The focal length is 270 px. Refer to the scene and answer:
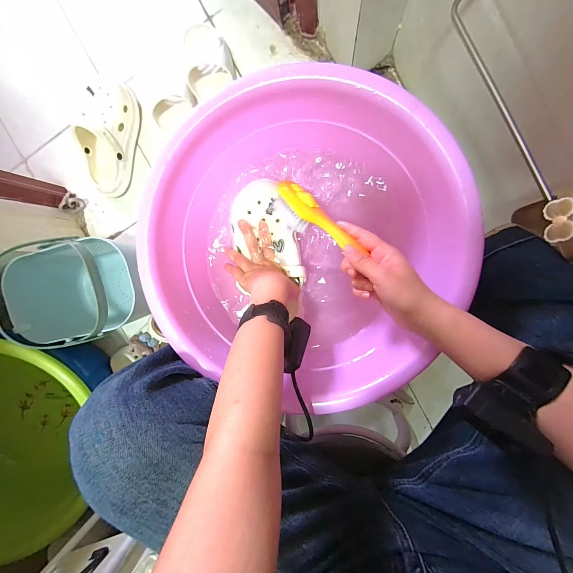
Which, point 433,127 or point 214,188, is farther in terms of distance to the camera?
point 214,188

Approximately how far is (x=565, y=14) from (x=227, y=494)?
541 millimetres

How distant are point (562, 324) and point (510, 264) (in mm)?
109

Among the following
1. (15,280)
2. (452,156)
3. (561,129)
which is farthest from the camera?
(15,280)

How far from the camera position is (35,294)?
62.3cm

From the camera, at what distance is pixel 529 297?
1.201 feet

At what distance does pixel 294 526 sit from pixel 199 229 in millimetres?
416

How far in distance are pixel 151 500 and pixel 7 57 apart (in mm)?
1079

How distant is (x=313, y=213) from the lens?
351 mm

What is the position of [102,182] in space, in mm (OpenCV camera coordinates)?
(-462, -260, 679)

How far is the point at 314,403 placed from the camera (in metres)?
0.35

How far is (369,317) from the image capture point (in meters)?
0.46

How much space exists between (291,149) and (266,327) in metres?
0.29

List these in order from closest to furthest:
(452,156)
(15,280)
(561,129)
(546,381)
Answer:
1. (546,381)
2. (452,156)
3. (561,129)
4. (15,280)

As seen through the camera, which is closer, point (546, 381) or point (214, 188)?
point (546, 381)

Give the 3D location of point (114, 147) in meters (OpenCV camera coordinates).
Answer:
(-0.398, -0.320, 0.627)

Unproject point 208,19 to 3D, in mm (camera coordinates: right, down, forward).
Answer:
(-182, -626, 635)

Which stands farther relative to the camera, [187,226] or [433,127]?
[187,226]

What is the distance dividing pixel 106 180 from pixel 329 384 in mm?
699

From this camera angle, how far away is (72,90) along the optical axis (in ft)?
2.20

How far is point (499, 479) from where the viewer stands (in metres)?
0.31

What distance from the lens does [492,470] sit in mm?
314

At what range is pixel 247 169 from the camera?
1.430 feet
